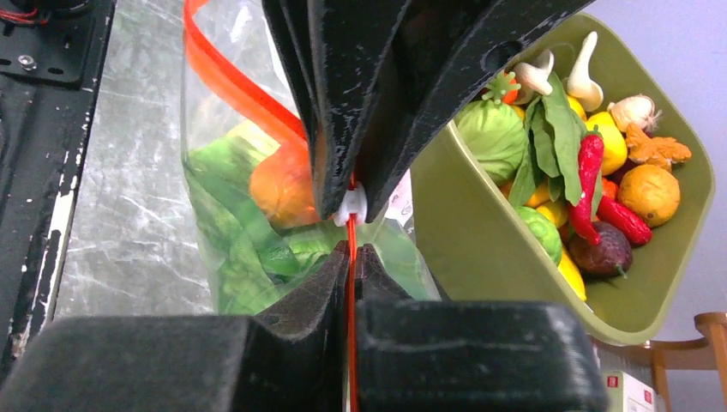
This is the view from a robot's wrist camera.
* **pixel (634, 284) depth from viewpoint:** 35.9 centimeters
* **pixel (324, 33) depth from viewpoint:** 7.1 centimeters
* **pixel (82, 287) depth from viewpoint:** 28.5 centimeters
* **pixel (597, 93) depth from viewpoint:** 49.9 centimeters
